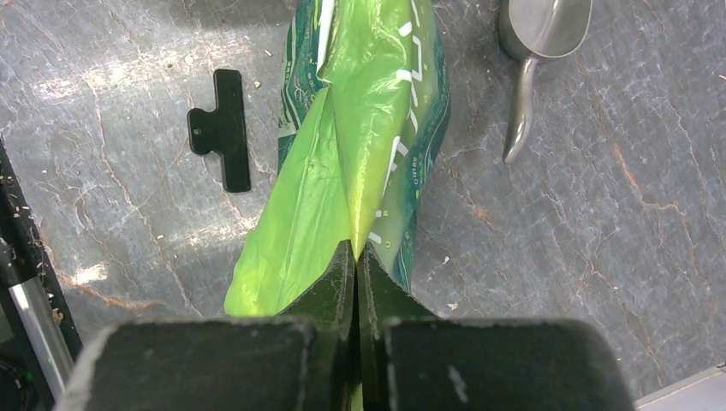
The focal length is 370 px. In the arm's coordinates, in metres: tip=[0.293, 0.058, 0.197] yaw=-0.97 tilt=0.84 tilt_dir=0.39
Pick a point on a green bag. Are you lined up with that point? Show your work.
Green bag: pixel (366, 110)
Where the gripper would land if lowered straight down: (312, 212)
Gap right in the picture: about 0.005 m
Gap up in the picture: about 0.055 m
Picture right, in the arm's axes = (cos(yaw), sin(yaw)) = (cos(-0.97), sin(-0.97)) = (0.565, -0.825)
Picture up, in the arm's axes = (-sin(yaw), cos(yaw)) = (0.825, 0.565)
Move = gap right * picture right + gap up * picture up = 0.005 * (0.565, -0.825) + 0.055 * (0.825, 0.565) = (0.048, 0.027) m
Goal = tip + move = (0.293, 0.058) + (0.048, 0.027) = (0.341, 0.085) m
Length of the move = sqrt(0.048^2 + 0.027^2) = 0.055 m
Lined up (within 0.02 m)? 0.055 >= 0.02, so no
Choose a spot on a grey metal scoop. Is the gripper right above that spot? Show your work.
Grey metal scoop: pixel (543, 25)
Where the gripper would land if lowered straight down: (312, 212)
Gap right in the picture: about 0.224 m
Gap up in the picture: about 0.176 m
Picture right, in the arm's axes = (cos(yaw), sin(yaw)) = (cos(-0.97), sin(-0.97)) = (0.565, -0.825)
Picture up, in the arm's axes = (-sin(yaw), cos(yaw)) = (0.825, 0.565)
Move = gap right * picture right + gap up * picture up = 0.224 * (0.565, -0.825) + 0.176 * (0.825, 0.565) = (0.272, -0.085) m
Goal = tip + move = (0.293, 0.058) + (0.272, -0.085) = (0.565, -0.027) m
Length of the move = sqrt(0.272^2 + (-0.085)^2) = 0.285 m
Lined up (within 0.02 m)? 0.285 >= 0.02, so no
